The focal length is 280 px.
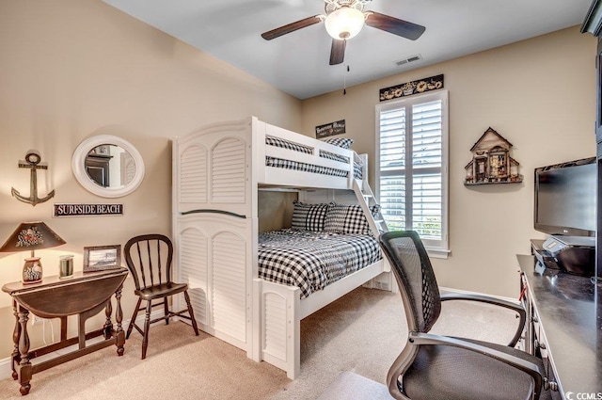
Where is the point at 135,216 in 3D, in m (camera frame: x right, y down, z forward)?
(-1.50, 0.15, 2.54)

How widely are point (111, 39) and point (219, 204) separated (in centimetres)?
169

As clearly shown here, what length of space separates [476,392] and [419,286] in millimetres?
401

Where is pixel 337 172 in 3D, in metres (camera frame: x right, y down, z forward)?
(0.42, -0.32, 3.24)

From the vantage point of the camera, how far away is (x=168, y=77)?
278 cm

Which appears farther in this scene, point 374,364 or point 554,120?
point 554,120

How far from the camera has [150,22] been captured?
8.48ft

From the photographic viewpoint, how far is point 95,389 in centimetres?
174

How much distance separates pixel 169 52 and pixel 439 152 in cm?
315

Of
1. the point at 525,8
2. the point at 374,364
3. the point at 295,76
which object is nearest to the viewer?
the point at 374,364

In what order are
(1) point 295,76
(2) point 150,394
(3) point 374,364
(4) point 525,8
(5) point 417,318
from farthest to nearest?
(1) point 295,76
(4) point 525,8
(3) point 374,364
(2) point 150,394
(5) point 417,318

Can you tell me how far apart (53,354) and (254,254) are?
1644 mm

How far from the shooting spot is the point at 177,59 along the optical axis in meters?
2.84

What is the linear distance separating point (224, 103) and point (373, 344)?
117 inches

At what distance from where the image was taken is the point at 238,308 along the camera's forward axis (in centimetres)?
220

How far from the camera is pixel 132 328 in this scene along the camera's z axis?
2.33 metres

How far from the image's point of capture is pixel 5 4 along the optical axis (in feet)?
6.14

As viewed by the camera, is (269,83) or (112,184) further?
(269,83)

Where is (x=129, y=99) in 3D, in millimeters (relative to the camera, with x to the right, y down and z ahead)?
(-1528, -896, 2492)

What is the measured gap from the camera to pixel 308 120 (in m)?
4.59

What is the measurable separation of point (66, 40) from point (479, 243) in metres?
4.29

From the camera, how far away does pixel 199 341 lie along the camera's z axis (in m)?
2.32
